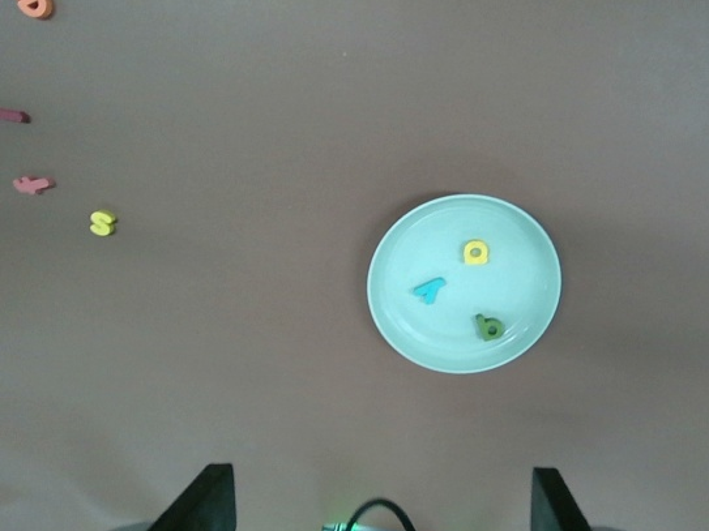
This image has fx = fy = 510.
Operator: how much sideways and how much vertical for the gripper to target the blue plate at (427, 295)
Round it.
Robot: Right by 0.02 meters; up by 0.01 meters
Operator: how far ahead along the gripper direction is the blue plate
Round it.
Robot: 0.38 meters
